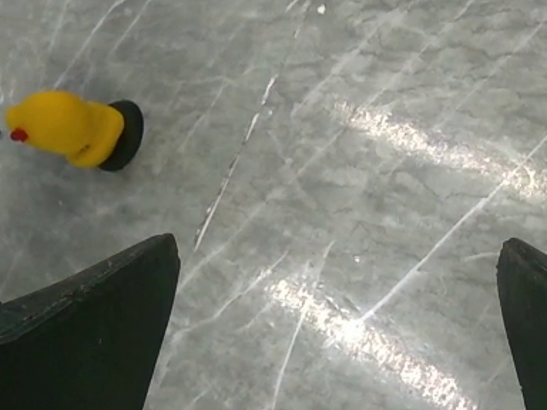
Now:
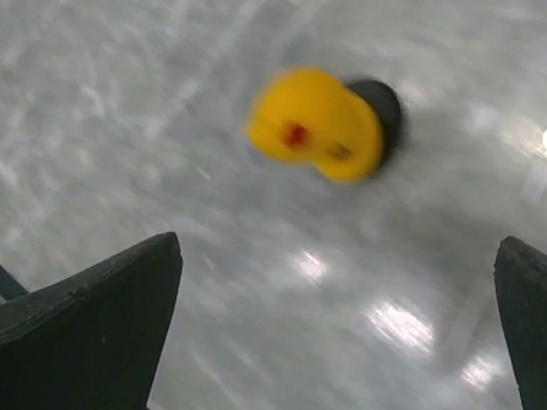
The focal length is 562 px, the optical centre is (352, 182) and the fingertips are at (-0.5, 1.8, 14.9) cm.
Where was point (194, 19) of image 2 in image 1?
[67, 30]
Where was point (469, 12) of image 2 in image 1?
[225, 15]
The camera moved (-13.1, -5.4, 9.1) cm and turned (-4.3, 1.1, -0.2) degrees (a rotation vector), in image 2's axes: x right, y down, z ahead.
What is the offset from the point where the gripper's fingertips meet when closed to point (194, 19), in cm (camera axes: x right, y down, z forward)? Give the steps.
Match in image 1: (67, 30)
Lens distortion: small
With the camera's turn undone = (67, 30) rotated by (4.3, -1.1, 0.2) degrees = (47, -19)
Disparity in x = 47 − 194 = -147 px
Pixels from centre = 47 − 352 = -305 px
Depth = (focal length × move right − pixels from centre × move ahead) / disparity = (562 × (-13.1) − (-305) × 9.1) / (-147) = (-7362.2 − (-2775.5)) / (-147) = -4586.7 / (-147) = 31.2 cm
Right of the camera = (x − centre x) × depth / focal length = (194 − 352) × 31.2 / 562 = -8.8 cm
Down from the camera = (y − centre y) × depth / focal length = (19 − 182) × 31.2 / 562 = -9.0 cm
Offset = (right, down, depth) − fingertips = (-8.8, -9.0, 31.2) − (-0.5, 1.8, 14.9) = (-8.3, -10.8, 16.3) cm
Between the fingers? no
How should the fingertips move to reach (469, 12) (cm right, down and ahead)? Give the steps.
Match in image 1: (225, 15)
Lens distortion: small
With the camera's turn undone = (225, 15) rotated by (4.3, -1.1, 0.2) degrees = (211, -33)
Disparity in x = 211 − 469 = -258 px
Pixels from centre = 211 − 352 = -141 px
Depth = (focal length × move right − pixels from centre × move ahead) / disparity = (562 × (-13.1) − (-141) × 9.1) / (-258) = (-7362.2 − (-1283.1)) / (-258) = -6079.1 / (-258) = 23.6 cm
Right of the camera = (x − centre x) × depth / focal length = (469 − 352) × 23.6 / 562 = 4.9 cm
Down from the camera = (y − centre y) × depth / focal length = (12 − 182) × 23.6 / 562 = -7.1 cm
Offset = (right, down, depth) − fingertips = (4.9, -7.1, 23.6) − (-0.5, 1.8, 14.9) = (5.4, -8.9, 8.7) cm
Between the fingers? no
